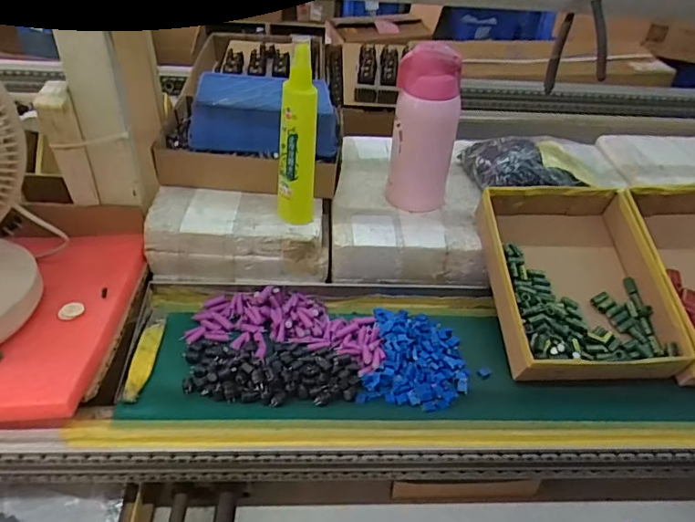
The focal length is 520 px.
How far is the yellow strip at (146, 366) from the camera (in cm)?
53.8
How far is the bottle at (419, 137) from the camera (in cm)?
64.7
